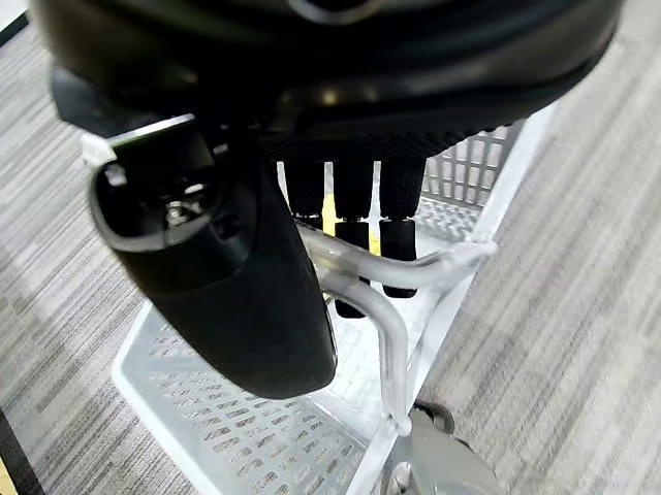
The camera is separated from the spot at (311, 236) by 11cm.
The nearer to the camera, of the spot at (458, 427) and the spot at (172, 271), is the spot at (172, 271).
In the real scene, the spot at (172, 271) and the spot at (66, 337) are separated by 98cm, point to point.
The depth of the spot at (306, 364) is 9cm.
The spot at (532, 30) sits 4cm from the camera.
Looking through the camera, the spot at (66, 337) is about 78cm away.
